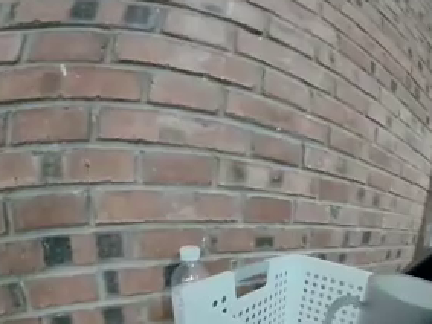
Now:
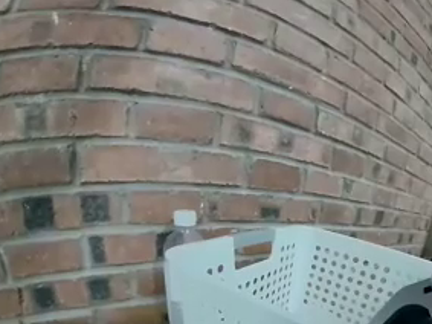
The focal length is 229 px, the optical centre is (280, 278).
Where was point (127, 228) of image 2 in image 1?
[138, 262]
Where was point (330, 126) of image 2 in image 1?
[316, 159]
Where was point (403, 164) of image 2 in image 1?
[387, 186]
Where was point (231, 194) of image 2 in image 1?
[229, 228]
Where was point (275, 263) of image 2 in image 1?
[270, 289]
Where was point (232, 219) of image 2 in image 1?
[231, 250]
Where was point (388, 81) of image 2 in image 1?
[369, 111]
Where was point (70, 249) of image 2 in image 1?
[87, 282]
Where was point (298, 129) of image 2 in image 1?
[287, 165]
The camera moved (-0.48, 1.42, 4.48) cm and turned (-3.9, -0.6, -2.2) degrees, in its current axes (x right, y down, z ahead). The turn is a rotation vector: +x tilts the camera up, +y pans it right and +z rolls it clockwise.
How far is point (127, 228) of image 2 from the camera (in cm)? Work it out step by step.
Match in image 1: (138, 262)
Lens distortion: too large to triangulate
Depth by eye ≈ 28.3 cm
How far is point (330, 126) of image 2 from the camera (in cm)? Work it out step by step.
Match in image 1: (316, 159)
Lens distortion: too large to triangulate
Depth by eye ≈ 39.4 cm
